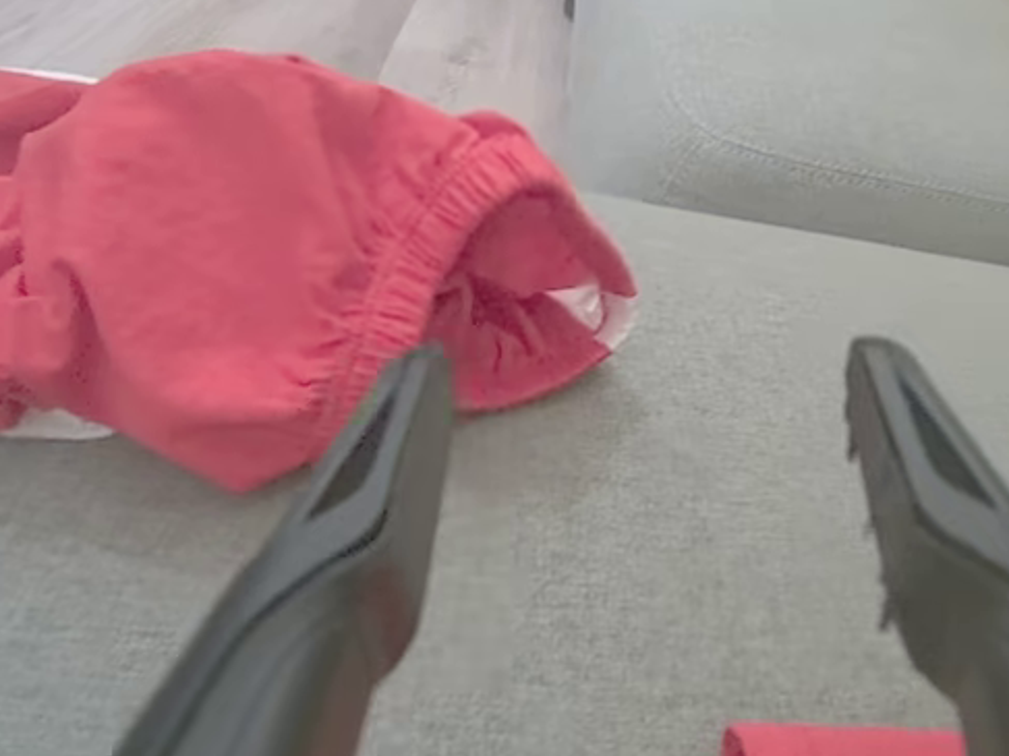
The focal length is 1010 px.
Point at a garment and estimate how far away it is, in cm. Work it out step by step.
Location: (214, 224)
Endpoints: (232, 52), (264, 482)
Apparent size = √((264 − 232)² + (482 − 52)²) = 431 px
Physical size ≈ 10.8 cm
Distance = focal length × physical size / apparent size = 1010 × 10.8 / 431 = 25.3 cm
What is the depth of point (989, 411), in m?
0.36
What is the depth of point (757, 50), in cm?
76.2
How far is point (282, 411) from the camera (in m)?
0.24
